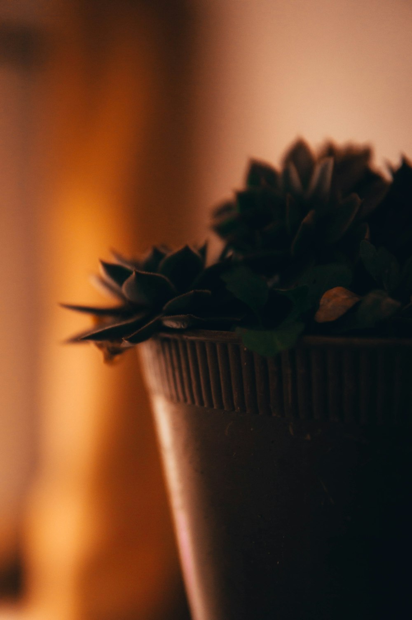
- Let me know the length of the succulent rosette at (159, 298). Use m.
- 0.076 m
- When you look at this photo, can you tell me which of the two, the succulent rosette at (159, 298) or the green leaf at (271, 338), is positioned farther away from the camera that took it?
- the succulent rosette
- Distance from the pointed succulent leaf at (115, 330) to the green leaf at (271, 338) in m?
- 0.079 m
